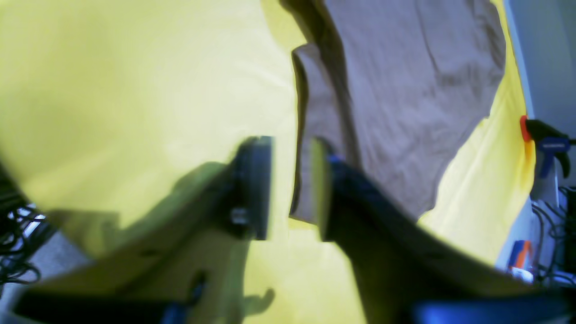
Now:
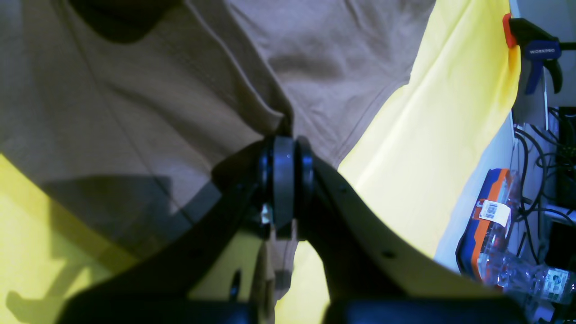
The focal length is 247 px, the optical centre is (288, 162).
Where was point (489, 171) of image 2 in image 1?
[516, 242]
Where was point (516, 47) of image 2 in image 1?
[531, 141]
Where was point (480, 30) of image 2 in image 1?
[502, 133]
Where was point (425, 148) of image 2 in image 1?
[469, 223]
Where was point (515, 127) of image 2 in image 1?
[532, 203]
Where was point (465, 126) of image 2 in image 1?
[495, 205]
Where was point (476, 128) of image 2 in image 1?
[504, 207]
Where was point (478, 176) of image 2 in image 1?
[507, 246]
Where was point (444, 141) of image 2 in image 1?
[482, 218]
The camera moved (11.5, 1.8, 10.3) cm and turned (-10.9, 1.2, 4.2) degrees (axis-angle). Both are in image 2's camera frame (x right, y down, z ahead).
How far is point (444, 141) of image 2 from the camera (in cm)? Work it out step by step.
Same point in image 1: (482, 218)
Lens distortion: small
Corrected for the turn = (482, 218) rotated by (10.9, -1.2, -4.2) degrees = (472, 156)
Parallax in x = 472 - 444 = 28 px
Pixels from centre = 472 - 288 = 184 px
Depth = (focal length · move right - pixels from centre · move ahead) / parallax = (247 · 11.5 - 184 · 10.3) / 28 = (2840.5 - 1895.2) / 28 = 945.3 / 28 = 33.8 cm
